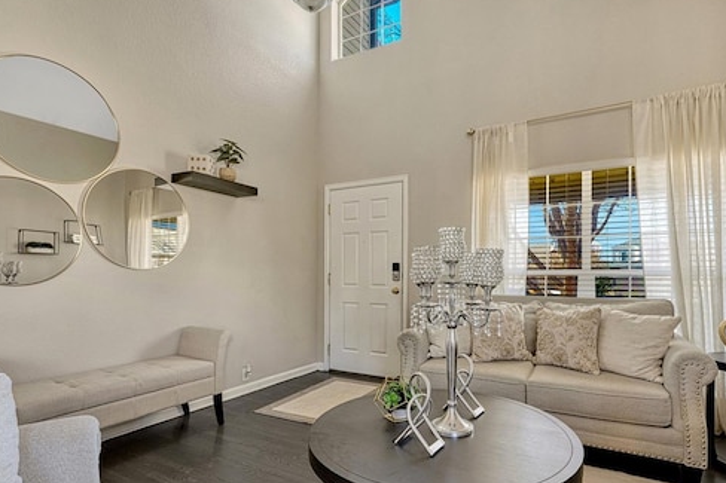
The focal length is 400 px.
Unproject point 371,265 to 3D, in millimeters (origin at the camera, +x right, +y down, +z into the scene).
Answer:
(108, 268, 4344)

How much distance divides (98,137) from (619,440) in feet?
12.5

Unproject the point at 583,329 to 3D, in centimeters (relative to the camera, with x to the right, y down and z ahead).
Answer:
(148, 58, 251)

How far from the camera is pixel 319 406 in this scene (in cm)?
330

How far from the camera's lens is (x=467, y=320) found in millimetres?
1528

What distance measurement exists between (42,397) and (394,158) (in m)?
3.37

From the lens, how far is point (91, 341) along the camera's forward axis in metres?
2.81

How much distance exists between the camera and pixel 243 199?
3.92m

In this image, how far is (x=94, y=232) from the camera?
289cm

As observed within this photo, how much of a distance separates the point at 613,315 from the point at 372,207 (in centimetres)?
259

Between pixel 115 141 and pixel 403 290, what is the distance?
8.78 feet

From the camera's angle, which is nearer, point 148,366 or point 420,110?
point 148,366

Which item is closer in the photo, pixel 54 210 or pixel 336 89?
pixel 54 210

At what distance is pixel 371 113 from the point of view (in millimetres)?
4506

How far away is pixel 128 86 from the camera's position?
3.18 meters

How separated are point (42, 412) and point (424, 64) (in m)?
4.07

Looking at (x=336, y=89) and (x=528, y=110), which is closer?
(x=528, y=110)

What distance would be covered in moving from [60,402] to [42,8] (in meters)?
2.39

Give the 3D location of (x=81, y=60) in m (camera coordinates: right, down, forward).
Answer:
(-1.85, -1.19, 2.95)

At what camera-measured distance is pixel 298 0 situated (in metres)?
3.33

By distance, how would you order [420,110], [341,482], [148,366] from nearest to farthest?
[341,482] → [148,366] → [420,110]

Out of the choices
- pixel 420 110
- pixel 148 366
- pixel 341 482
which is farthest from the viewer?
pixel 420 110

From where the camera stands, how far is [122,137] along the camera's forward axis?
309 centimetres
